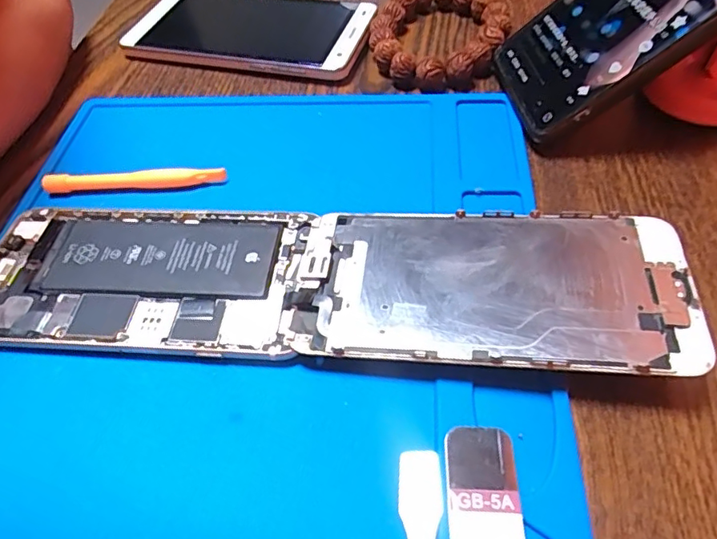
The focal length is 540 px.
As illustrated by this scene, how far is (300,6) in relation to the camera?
0.325 m

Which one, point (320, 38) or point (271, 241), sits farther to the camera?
point (320, 38)

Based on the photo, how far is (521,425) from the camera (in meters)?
0.169

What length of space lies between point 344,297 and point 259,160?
0.457ft

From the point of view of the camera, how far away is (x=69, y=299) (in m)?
0.206

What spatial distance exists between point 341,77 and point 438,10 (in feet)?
0.299

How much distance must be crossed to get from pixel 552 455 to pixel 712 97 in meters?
0.183

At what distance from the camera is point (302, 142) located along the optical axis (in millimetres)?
287

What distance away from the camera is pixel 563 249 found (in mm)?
194

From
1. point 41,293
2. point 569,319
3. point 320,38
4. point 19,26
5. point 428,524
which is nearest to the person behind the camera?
point 428,524

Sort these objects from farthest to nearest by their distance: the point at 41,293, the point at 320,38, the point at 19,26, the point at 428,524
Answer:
1. the point at 320,38
2. the point at 19,26
3. the point at 41,293
4. the point at 428,524

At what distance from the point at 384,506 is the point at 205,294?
0.099m

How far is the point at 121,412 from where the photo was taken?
18.3 centimetres

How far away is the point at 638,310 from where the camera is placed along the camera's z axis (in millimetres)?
173

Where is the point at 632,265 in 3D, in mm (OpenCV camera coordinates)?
(94, -1, 184)

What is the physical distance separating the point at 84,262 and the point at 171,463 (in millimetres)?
95

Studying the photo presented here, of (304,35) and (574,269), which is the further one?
(304,35)

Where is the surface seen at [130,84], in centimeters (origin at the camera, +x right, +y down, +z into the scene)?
(-13.0, -10.6, 30.4)

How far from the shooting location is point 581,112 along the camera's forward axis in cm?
23.0

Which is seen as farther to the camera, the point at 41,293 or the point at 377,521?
the point at 41,293

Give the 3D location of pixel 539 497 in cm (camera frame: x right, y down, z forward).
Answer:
(5.2, 6.6, 15.6)

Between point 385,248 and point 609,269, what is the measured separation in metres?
0.079

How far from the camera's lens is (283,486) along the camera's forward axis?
0.544 ft
